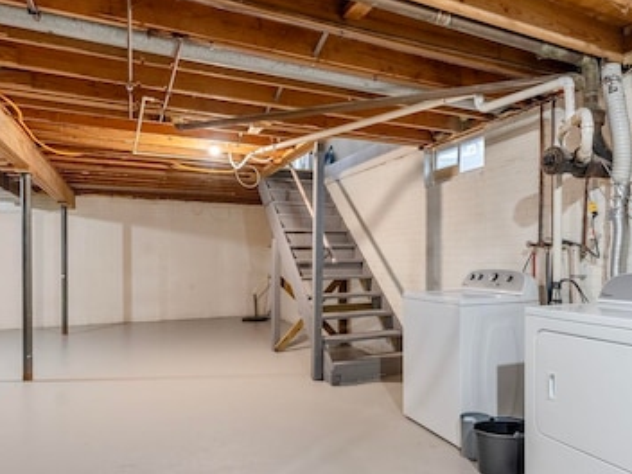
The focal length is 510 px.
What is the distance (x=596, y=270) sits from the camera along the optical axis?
9.52ft

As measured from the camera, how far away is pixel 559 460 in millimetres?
2091

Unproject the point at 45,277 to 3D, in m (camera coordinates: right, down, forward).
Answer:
(-3.97, 0.63, 8.16)

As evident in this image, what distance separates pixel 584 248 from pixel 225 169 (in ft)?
14.6

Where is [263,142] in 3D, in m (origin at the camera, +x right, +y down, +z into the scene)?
(-0.48, -0.91, 5.20)

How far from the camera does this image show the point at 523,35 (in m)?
2.64

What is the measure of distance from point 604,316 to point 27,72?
361 centimetres

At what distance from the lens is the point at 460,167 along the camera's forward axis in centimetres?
429

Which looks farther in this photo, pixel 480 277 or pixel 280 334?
pixel 280 334

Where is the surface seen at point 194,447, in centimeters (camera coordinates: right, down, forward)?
(-69, 124, 304)

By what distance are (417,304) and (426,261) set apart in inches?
52.3

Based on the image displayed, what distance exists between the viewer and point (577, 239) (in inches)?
120

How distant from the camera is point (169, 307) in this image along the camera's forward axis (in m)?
8.72

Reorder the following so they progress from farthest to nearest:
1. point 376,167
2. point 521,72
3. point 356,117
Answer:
point 376,167
point 356,117
point 521,72

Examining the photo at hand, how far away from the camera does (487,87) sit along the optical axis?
2.88 meters

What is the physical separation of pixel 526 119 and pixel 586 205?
861 mm

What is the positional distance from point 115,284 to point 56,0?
6569 millimetres

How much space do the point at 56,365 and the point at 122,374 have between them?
3.17 feet

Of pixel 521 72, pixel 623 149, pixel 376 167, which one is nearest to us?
pixel 623 149

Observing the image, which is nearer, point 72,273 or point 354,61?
point 354,61

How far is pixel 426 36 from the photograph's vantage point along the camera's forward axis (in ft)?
8.95

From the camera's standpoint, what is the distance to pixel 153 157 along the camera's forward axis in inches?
222

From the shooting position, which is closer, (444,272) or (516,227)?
(516,227)
